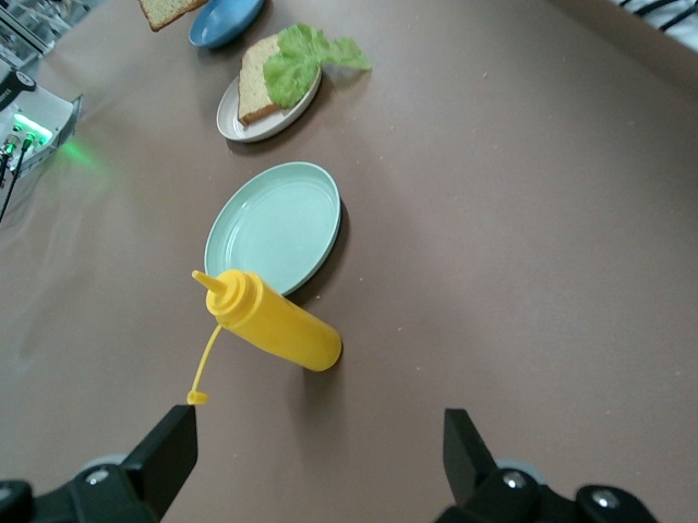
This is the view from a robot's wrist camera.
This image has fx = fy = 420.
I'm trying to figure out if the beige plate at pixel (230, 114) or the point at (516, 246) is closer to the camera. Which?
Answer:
the point at (516, 246)
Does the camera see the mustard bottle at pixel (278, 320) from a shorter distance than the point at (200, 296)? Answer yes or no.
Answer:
yes
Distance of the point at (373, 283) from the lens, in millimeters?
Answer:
440 millimeters
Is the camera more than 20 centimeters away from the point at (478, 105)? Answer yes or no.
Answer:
yes
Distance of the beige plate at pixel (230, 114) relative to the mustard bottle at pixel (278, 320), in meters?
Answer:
0.486 meters
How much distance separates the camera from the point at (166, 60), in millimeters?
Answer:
975 millimeters
